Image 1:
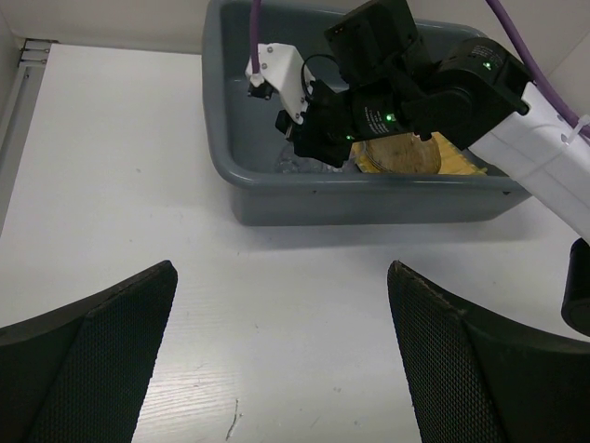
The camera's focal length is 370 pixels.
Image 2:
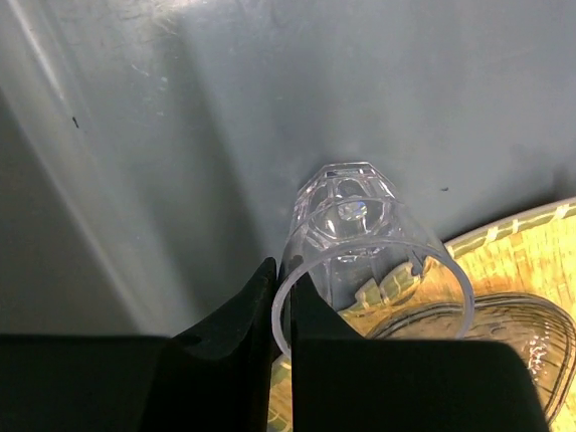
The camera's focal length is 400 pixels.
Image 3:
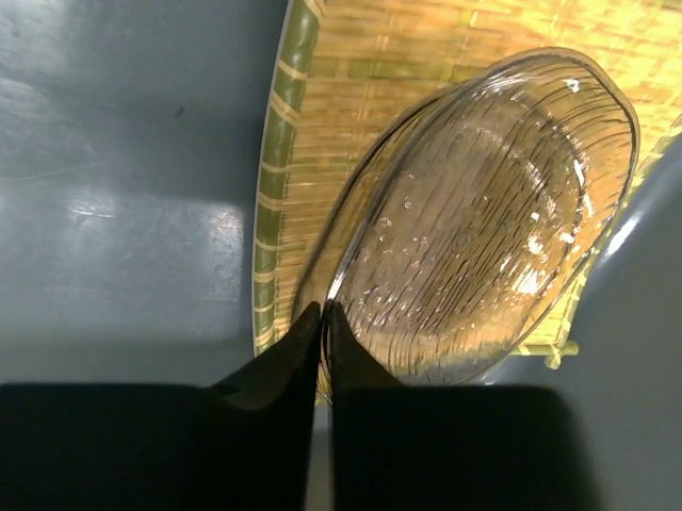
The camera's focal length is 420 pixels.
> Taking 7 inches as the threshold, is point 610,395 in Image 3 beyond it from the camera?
Yes
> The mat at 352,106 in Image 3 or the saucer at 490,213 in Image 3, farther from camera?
Probably the saucer.
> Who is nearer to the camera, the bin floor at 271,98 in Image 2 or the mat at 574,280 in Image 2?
the bin floor
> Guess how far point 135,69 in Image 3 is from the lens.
Close to 4.6 inches.
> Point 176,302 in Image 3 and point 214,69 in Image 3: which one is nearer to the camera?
I'd say point 214,69 in Image 3.
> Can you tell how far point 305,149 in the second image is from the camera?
Roughly 6.8 inches from the viewpoint.
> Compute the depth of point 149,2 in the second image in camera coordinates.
That's 5.6 inches.
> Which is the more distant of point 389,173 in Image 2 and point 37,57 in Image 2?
I'd go with point 389,173 in Image 2.
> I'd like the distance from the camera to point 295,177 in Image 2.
Approximately 6.9 inches.
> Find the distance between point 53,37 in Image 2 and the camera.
I'd say 5.6 inches.
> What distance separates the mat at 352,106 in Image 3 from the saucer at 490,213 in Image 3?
Around 2.9 inches, point to point.
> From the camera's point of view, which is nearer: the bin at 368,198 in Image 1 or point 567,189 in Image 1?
Pretty sure it's point 567,189 in Image 1.
